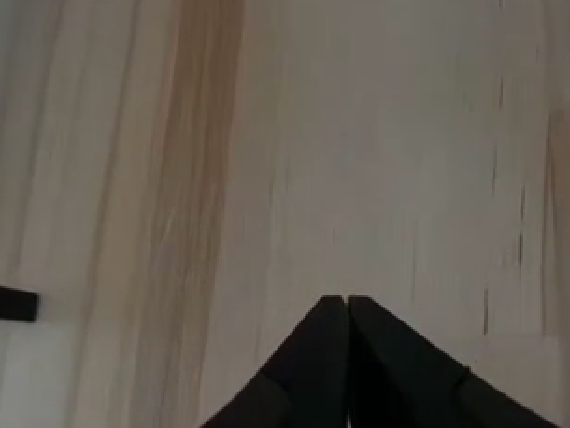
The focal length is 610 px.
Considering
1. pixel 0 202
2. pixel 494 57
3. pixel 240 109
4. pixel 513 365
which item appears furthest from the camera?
pixel 0 202

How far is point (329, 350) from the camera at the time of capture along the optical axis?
0.080 m

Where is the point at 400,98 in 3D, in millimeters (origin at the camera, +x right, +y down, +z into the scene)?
(40, -40, 210)

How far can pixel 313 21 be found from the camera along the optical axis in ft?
0.753

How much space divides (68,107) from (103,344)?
102 millimetres

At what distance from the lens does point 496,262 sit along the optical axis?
0.185 m

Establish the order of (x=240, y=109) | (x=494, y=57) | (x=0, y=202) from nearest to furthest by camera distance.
(x=494, y=57)
(x=240, y=109)
(x=0, y=202)

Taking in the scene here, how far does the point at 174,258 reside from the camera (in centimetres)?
22.0

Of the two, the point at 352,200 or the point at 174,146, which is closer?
the point at 352,200

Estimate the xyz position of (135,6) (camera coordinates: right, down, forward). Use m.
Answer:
(-0.063, -0.088, 0.259)

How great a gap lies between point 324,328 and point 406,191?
0.389 ft

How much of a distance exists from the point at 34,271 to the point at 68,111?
6.8cm

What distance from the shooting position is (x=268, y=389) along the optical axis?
6.9 centimetres

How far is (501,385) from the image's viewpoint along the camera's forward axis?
0.175m

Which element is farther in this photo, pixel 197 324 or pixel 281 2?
pixel 281 2

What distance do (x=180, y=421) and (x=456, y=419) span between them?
0.157 metres

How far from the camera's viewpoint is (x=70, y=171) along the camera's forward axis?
0.246 meters

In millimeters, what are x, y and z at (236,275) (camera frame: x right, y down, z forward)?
(-17, 21, 211)

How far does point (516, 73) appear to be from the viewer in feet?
0.655

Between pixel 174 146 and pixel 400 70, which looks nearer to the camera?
pixel 400 70

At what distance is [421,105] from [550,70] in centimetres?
4.3

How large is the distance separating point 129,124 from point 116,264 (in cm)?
5.7

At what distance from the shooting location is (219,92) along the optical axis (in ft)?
0.767
